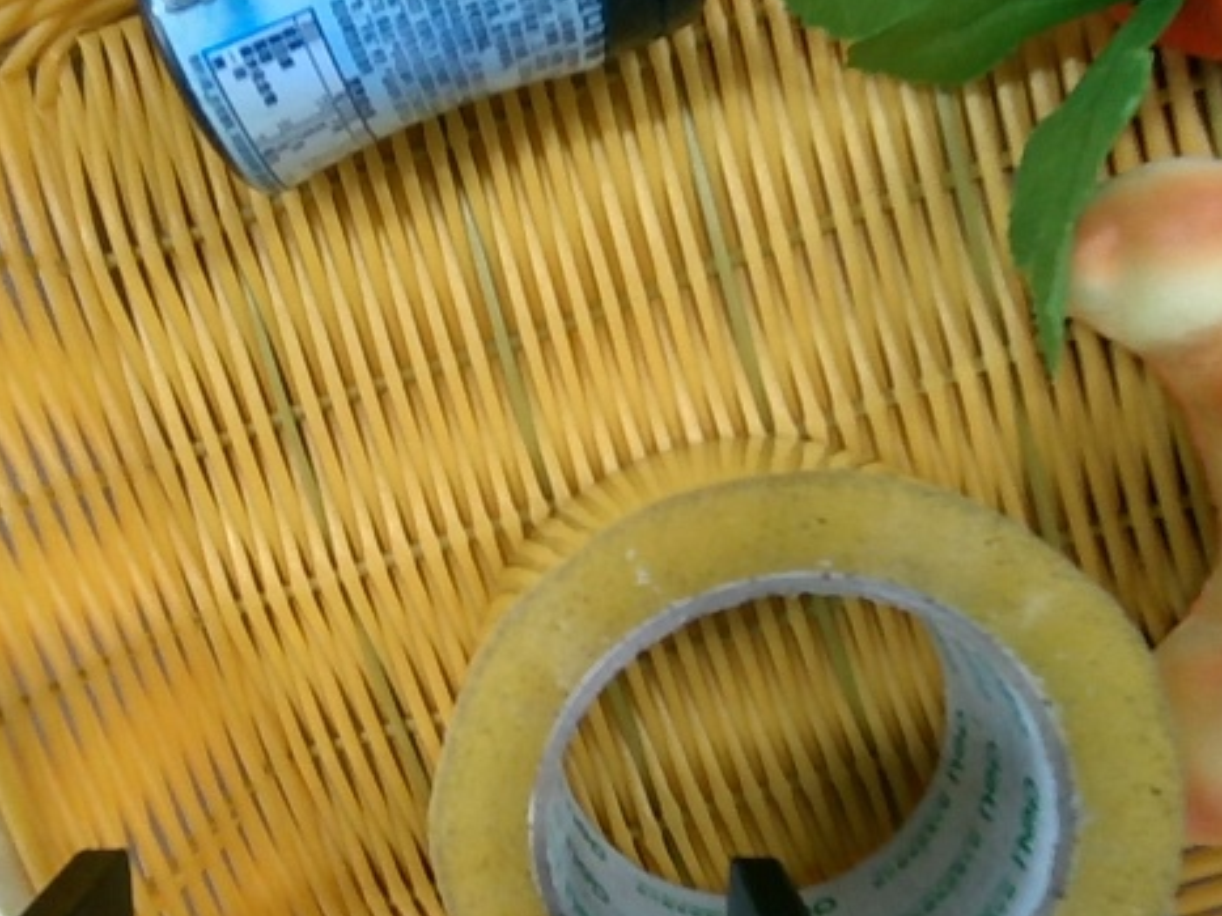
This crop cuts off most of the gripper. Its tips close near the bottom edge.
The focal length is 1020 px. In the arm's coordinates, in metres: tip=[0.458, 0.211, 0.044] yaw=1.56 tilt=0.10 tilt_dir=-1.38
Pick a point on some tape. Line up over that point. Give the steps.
Tape: pixel (815, 535)
Going straight down, the gripper lands at: (439, 881)
Offset right in the image ≈ 0.056 m
Offset up in the image ≈ 0.058 m
Image right, in the arm's axes = (cos(yaw), sin(yaw)) = (cos(1.56), sin(1.56)) = (0.011, 1.000)
Image up, in the arm's axes = (-sin(yaw), cos(yaw)) = (-1.000, 0.011)
Move = offset right × image right + offset up × image up = 0.056 × (0.011, 1.000) + 0.058 × (-1.000, 0.011) = (-0.057, 0.057) m
Goal = tip + move = (0.458, 0.211) + (-0.057, 0.057) = (0.401, 0.268) m
Distance to move = √((-0.057)² + 0.057²) = 0.081 m
Lined up already (within 0.02 m)? 0.081 ≥ 0.02, so no
